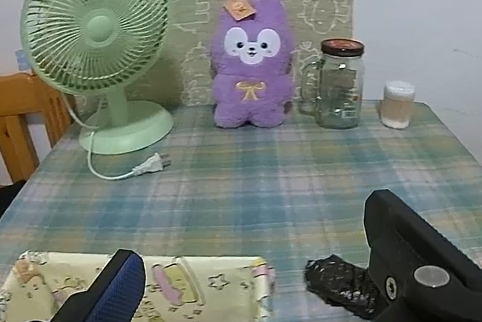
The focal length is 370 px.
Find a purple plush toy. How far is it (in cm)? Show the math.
Position in the image: (253, 90)
Edges: (211, 62), (290, 61)
Size in pixels = sqrt((290 - 211)^2 + (62 - 61)^2) = 79 px
Physical size ≈ 13.2 cm
Distance = focal length * physical size / size in pixels = 370 * 13.2 / 79 = 61.8 cm
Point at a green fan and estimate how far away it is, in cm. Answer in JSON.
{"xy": [95, 10], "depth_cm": 40.9}
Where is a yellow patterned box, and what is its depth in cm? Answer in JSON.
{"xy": [219, 292], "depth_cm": 25.3}
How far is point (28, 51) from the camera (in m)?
0.397
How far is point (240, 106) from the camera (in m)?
0.603
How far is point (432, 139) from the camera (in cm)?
60.2
